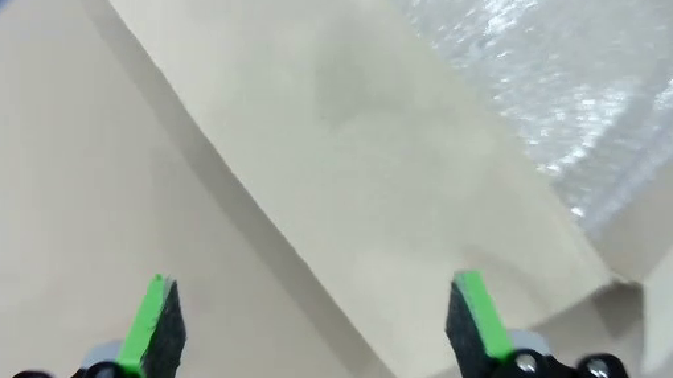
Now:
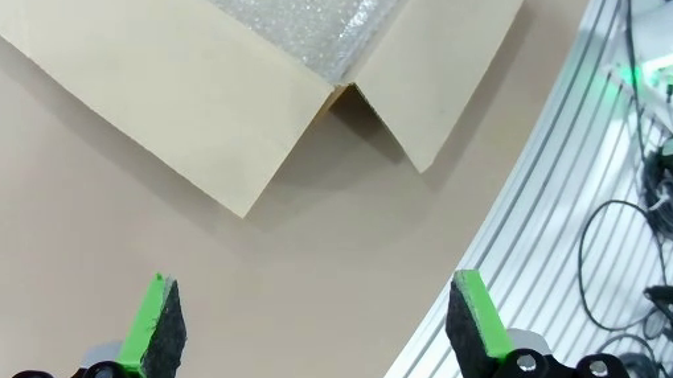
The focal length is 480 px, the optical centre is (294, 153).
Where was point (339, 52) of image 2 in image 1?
[607, 174]
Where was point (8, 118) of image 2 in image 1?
[113, 137]
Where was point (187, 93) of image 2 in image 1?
[382, 212]
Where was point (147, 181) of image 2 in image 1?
[284, 289]
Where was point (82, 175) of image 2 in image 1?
[196, 250]
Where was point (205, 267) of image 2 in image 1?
out of view
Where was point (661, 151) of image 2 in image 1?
out of view
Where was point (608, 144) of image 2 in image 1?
out of view
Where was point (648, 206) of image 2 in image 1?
out of view
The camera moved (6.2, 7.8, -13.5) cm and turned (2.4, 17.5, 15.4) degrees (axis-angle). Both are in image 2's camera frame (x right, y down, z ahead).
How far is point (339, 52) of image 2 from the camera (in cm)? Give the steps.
In image 1: (607, 174)
Lens distortion: too large to triangulate
Estimated depth ≈ 43.1 cm
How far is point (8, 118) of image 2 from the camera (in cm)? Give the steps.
In image 1: (113, 137)
Lens distortion: too large to triangulate
Estimated depth ≈ 39.2 cm
